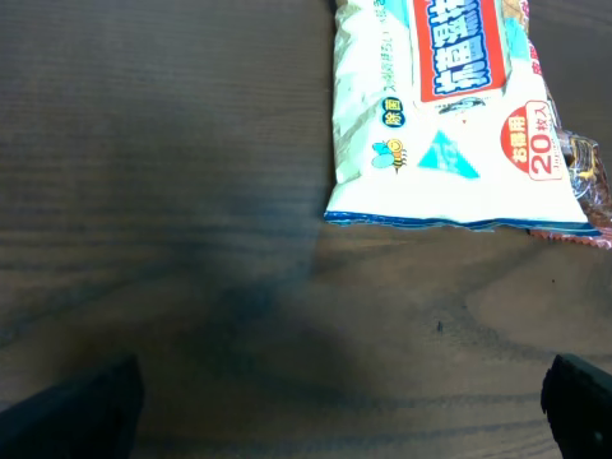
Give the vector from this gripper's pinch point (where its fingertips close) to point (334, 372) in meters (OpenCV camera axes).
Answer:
(0.005, 0.026, 0.076)

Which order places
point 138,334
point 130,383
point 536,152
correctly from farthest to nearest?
point 536,152 > point 138,334 > point 130,383

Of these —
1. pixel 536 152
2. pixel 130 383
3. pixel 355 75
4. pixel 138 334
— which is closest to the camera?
pixel 130 383

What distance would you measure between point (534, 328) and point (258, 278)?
14.0 cm

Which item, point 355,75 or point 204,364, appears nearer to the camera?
point 204,364

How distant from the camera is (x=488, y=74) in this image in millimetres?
191

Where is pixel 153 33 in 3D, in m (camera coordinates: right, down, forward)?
(-0.079, -0.102, 0.222)

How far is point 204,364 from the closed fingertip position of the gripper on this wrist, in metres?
0.08

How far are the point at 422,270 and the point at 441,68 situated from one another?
10.3 cm

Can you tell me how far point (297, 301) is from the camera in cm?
18.0

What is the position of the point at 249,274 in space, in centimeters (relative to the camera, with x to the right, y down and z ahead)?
(-2.4, 1.9, 18.0)

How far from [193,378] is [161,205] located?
0.07 metres

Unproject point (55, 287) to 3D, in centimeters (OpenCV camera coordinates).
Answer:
(-9.4, 2.2, 16.4)

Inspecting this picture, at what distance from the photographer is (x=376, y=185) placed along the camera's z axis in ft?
0.59

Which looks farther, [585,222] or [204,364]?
[585,222]

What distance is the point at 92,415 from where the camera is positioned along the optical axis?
8.2cm

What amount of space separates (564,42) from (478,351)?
265mm

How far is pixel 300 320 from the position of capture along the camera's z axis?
0.18m

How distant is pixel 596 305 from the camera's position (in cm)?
21.2

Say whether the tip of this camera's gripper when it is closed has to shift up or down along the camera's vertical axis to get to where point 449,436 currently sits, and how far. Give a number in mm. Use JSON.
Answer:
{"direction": "down", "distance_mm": 54}

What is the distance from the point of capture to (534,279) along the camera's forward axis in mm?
210

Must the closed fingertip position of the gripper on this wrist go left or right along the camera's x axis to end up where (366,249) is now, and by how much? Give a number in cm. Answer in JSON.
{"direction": "right", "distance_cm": 2.2}

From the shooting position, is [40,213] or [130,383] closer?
[130,383]

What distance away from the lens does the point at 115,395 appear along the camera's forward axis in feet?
0.29

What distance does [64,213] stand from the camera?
0.17 meters

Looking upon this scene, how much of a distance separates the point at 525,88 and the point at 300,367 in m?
0.16

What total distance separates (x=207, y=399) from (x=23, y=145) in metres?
0.13
